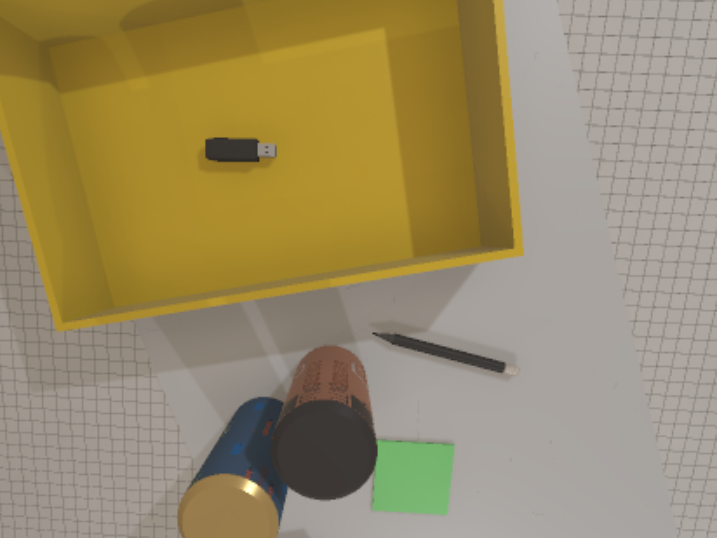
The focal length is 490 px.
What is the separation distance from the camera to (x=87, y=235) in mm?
336

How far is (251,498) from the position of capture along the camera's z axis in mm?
227

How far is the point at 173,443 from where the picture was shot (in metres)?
0.36

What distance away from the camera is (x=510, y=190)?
0.29 meters

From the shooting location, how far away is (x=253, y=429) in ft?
0.96

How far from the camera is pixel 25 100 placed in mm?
299

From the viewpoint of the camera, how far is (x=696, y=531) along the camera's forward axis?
14.89 inches

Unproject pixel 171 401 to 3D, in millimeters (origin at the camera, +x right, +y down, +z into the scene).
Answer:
(-146, 105, 358)

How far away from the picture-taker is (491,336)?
36.4cm
